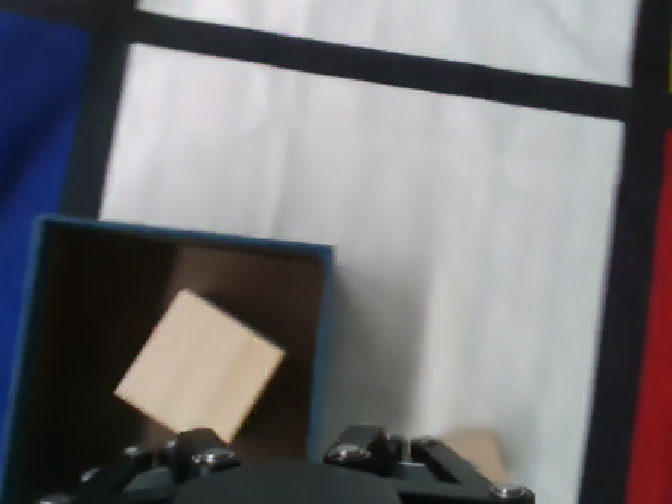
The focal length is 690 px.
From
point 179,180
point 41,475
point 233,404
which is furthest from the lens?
point 179,180

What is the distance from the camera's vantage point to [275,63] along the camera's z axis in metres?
0.414

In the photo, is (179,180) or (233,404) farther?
(179,180)

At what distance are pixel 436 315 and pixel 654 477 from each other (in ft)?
0.491

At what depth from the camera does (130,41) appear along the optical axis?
0.408 meters

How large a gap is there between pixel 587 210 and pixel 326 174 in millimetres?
154

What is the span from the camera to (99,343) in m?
0.385

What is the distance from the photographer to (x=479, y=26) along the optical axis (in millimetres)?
423

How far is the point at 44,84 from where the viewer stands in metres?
0.397

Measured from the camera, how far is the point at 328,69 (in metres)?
0.415

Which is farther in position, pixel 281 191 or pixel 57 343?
pixel 281 191

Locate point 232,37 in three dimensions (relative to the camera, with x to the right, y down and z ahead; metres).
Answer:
(-0.063, -0.130, 0.413)

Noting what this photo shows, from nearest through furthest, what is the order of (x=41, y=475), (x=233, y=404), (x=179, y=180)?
1. (x=233, y=404)
2. (x=41, y=475)
3. (x=179, y=180)

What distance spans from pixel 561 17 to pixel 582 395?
8.86 inches

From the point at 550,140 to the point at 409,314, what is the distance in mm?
134

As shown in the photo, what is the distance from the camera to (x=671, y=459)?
403 mm

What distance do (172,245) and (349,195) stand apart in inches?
4.25

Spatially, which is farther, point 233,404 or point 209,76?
point 209,76

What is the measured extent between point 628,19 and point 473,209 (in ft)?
0.498

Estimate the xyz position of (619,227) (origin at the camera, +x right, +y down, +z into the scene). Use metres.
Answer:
(0.165, -0.014, 0.415)

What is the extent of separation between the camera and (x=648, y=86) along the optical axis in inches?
16.76

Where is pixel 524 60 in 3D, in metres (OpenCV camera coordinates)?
(0.113, -0.116, 0.423)

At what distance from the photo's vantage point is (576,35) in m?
0.426
